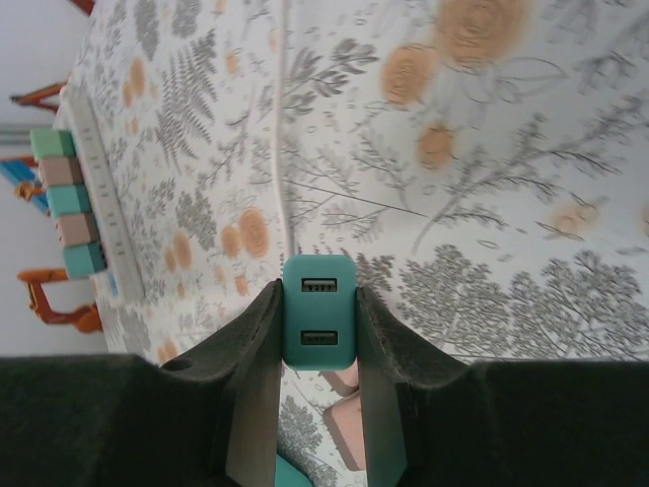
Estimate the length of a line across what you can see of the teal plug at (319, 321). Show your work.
Physical size ≈ 3.9 cm
Edges: (319, 255), (319, 369)
Size in the image = 369 - 255 = 114 px
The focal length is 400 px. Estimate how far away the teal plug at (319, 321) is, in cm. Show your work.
Depth = focal length × physical size / size in the image = 400 × 3.9 / 114 = 13.7 cm
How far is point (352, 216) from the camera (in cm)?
24.0
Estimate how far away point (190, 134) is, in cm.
37.0
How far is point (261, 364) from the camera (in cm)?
8.1
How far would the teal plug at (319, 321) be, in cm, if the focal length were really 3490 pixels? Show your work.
Depth = focal length × physical size / size in the image = 3490 × 3.9 / 114 = 119.4 cm
